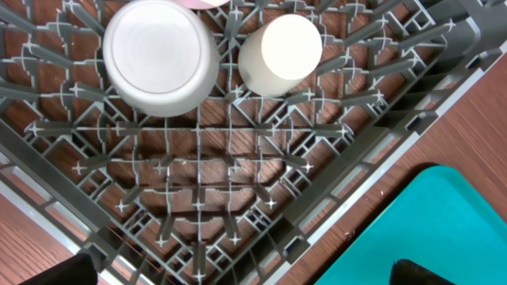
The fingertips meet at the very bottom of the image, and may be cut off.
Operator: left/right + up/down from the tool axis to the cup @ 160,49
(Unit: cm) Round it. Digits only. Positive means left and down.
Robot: [8, -4]
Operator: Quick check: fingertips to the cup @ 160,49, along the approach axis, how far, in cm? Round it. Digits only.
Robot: 23
